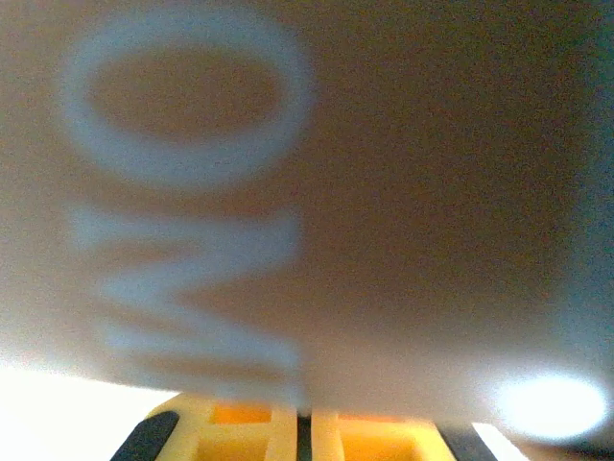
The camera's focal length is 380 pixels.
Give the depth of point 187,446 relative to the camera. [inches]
It's about 2.2 in away.

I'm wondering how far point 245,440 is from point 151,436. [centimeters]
Roughly 1.4 cm in a straight line.

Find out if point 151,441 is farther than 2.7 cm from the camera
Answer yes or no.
yes

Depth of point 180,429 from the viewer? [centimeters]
Somewhere near 5.8 cm.

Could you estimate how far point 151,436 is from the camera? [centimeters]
Maybe 5.6 cm.

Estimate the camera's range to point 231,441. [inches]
It's about 2.3 in away.

